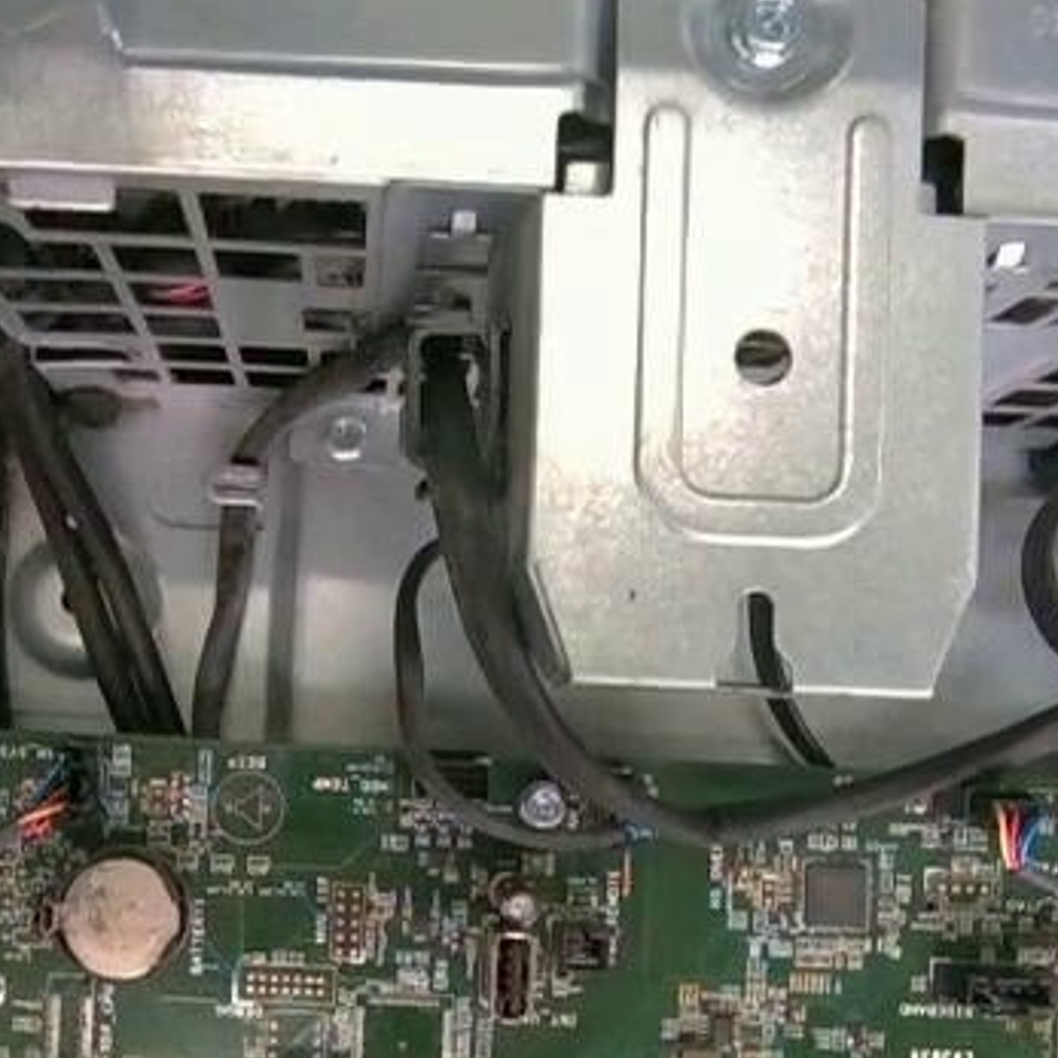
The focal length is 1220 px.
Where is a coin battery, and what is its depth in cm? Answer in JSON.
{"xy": [123, 910], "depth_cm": 20.1}
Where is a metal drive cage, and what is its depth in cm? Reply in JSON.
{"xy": [733, 346], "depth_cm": 12.8}
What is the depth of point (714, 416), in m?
0.128
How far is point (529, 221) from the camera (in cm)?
13.2
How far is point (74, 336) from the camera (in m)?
0.190
